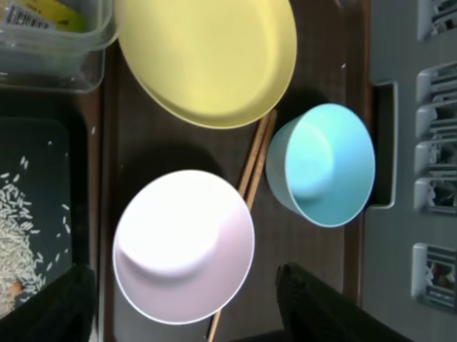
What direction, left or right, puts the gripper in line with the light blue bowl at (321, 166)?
right
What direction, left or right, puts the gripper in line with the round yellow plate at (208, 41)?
right
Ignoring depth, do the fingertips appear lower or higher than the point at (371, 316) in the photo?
higher
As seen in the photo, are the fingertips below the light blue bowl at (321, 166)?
yes
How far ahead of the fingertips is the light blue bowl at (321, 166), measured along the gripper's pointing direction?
9.9 inches
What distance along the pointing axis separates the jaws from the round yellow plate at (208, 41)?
10.1 inches
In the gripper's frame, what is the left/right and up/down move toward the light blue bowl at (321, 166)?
right: 6.2 inches; down: 3.3 inches
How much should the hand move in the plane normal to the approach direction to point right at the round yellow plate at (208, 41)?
right: 0.9 inches; up: 1.9 inches
